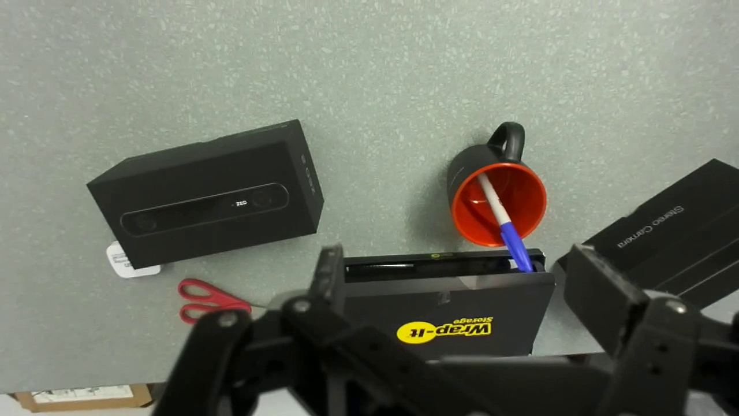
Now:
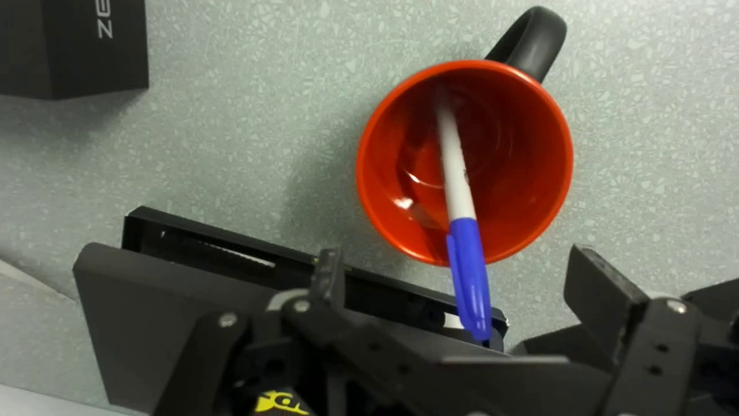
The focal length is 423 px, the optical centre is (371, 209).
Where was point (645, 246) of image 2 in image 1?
[605, 191]
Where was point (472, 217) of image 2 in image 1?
[509, 221]
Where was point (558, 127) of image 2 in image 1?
[533, 177]
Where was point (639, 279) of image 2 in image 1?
[609, 208]
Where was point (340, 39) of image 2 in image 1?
[413, 148]
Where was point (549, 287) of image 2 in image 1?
[561, 229]
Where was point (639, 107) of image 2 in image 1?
[576, 128]
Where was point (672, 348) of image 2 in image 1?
on the gripper
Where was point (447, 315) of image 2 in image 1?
[510, 261]
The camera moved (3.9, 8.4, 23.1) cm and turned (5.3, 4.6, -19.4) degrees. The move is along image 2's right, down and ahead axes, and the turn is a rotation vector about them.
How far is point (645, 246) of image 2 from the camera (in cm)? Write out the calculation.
Same point in image 1: (605, 191)
Lens distortion: small
Without the rotation = (605, 191) rotated by (-5.3, -4.6, 19.4) degrees = (551, 300)
Parallax in x = 551 − 645 = -94 px
Pixels from centre = 551 − 371 = 180 px
Depth = (focal length × move right − pixels from centre × move ahead) ÷ parallax = (423 × 3.9 − 180 × 23.1) ÷ (-94) = (1649.7 − 4158) ÷ (-94) = -2508.3 ÷ (-94) = 26.7 cm
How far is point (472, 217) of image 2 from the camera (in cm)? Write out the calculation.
Same point in image 1: (509, 221)
Lens distortion: small
Without the rotation = (509, 221) rotated by (-5.3, -4.6, 19.4) degrees = (456, 298)
Parallax in y = 298 − 217 = 81 px
Pixels from centre = 298 − 209 = 89 px
Depth = (focal length × move down − pixels from centre × move ahead) ÷ parallax = (423 × 8.4 − 89 × 23.1) ÷ 81 = (3553.2 − 2055.9) ÷ 81 = 1497.3 ÷ 81 = 18.5 cm
